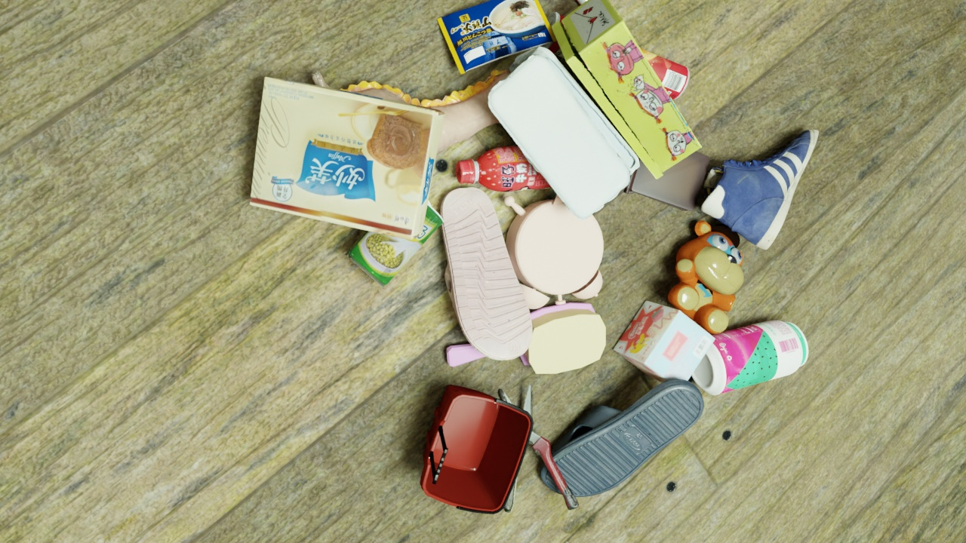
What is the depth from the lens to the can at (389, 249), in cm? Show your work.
Edge pixels: (428, 202), (365, 272)
Real size across the line of sight ≈ 12.2 cm
Apparent size = sqrt((428 - 365)^2 + (272 - 202)^2) = 94 px
Focal length ≈ 690 px
Depth = focal length * real size / apparent size = 690 * 12.2 / 94 = 89.6 cm
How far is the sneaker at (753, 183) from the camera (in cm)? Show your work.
Edge pixels: (816, 130), (757, 246)
Real size across the line of sight ≈ 19.7 cm
Apparent size = sqrt((816 - 757)^2 + (246 - 130)^2) = 130 px
Depth = focal length * real size / apparent size = 690 * 19.7 / 130 = 104.6 cm
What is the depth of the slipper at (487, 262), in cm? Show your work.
Edge pixels: (454, 189), (509, 360)
Real size across the line of sight ≈ 24.3 cm
Apparent size = sqrt((509 - 454)^2 + (360 - 189)^2) = 180 px
Depth = focal length * real size / apparent size = 690 * 24.3 / 180 = 93.2 cm
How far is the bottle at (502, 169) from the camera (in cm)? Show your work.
Edge pixels: (456, 179), (540, 174)
Real size across the line of sight ≈ 11.3 cm
Apparent size = sqrt((540 - 456)^2 + (179 - 174)^2) = 84 px
Depth = focal length * real size / apparent size = 690 * 11.3 / 84 = 92.8 cm
